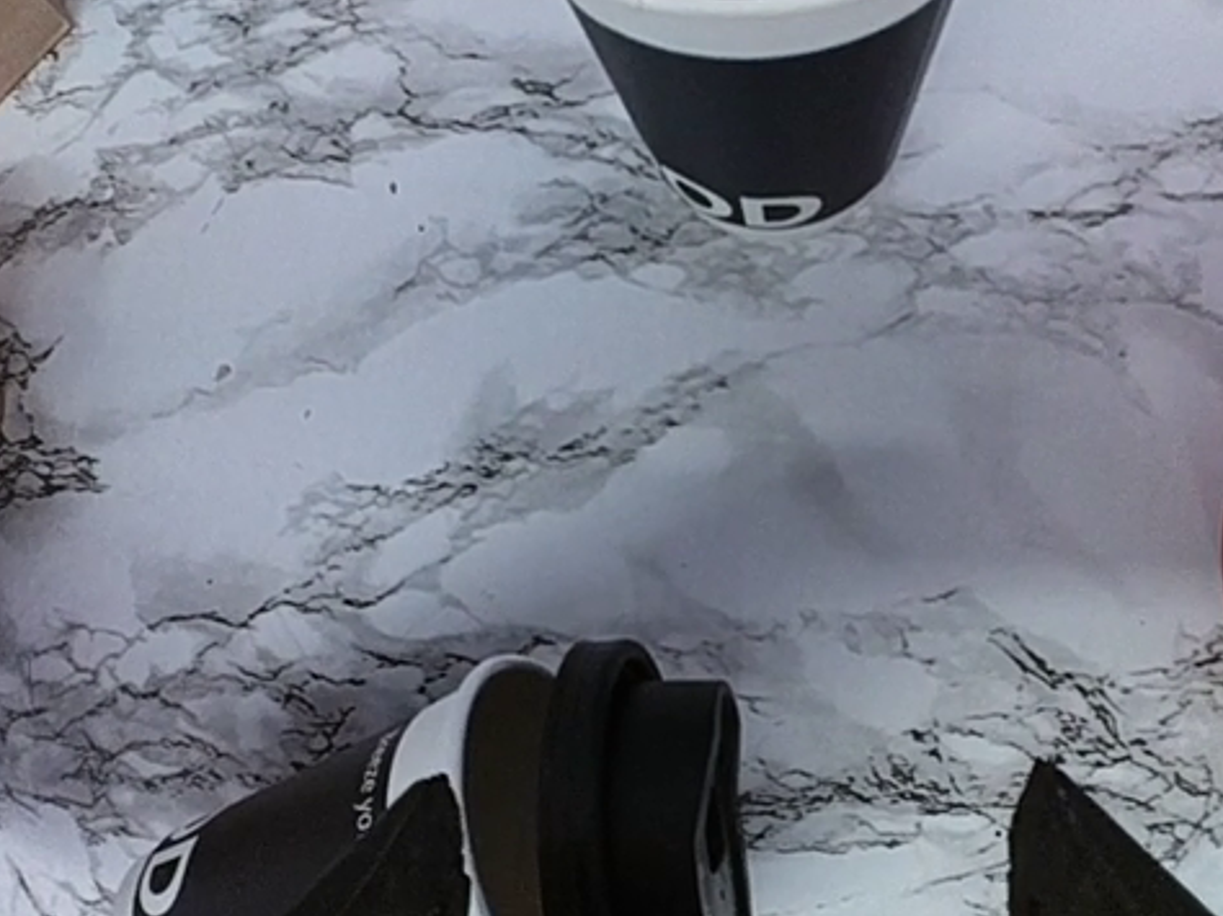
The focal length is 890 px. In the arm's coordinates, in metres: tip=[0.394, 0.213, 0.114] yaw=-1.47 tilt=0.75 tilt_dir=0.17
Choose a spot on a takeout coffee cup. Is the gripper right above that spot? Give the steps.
Takeout coffee cup: pixel (589, 772)
Where the gripper would land: (763, 733)
Offset right in the picture ≈ -0.023 m
Offset up in the picture ≈ 0.001 m
Picture right, in the arm's axes = (cos(yaw), sin(yaw)) = (cos(-1.47), sin(-1.47)) = (0.101, -0.995)
Picture up, in the arm's axes = (-sin(yaw), cos(yaw)) = (0.995, 0.101)
Move = offset right * picture right + offset up * picture up = -0.023 * (0.101, -0.995) + 0.001 * (0.995, 0.101) = (-0.001, 0.023) m
New position = tip + move = (0.394, 0.213) + (-0.001, 0.023) = (0.393, 0.236) m
Distance to move = sqrt((-0.001)^2 + 0.023^2) = 0.023 m
Lined up (within 0.02 m)? 0.023 >= 0.02, so no
